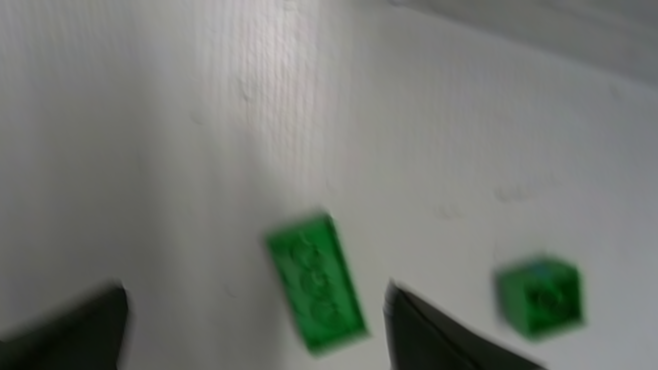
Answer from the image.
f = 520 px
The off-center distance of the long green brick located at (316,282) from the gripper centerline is 2.4 cm to the right.
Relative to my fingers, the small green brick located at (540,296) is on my right.
